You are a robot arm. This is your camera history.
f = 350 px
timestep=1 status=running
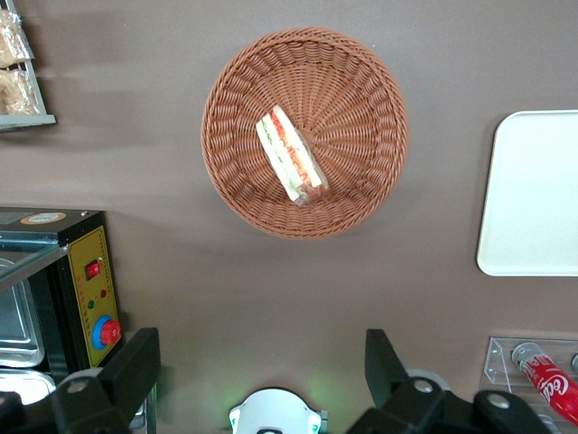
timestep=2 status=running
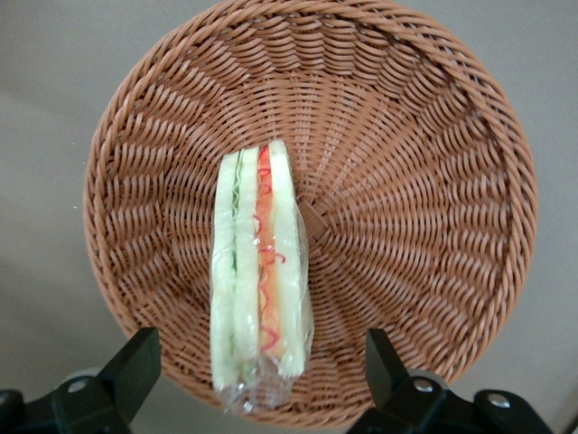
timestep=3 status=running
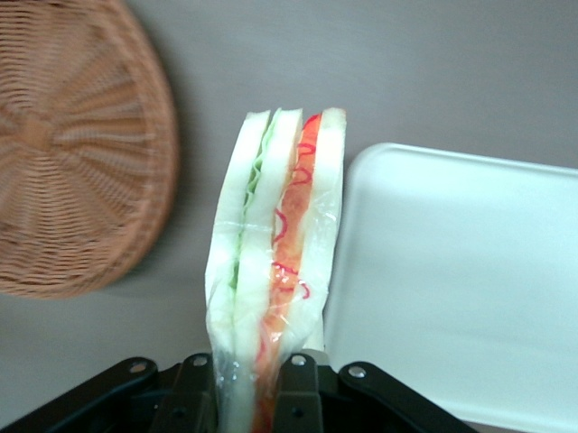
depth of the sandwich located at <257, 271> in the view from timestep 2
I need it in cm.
18.1
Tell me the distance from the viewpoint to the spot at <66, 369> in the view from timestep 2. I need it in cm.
32.8
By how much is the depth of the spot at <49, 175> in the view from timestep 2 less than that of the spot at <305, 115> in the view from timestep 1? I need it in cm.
23.2
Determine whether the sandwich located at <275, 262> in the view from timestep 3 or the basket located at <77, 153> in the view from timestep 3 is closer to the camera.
sandwich
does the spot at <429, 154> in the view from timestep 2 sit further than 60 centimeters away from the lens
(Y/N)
N
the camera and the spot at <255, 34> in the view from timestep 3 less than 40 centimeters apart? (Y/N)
Y
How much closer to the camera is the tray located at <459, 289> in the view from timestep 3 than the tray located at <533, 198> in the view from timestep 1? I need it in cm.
22.0
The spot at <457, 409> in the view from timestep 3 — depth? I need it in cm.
36.6
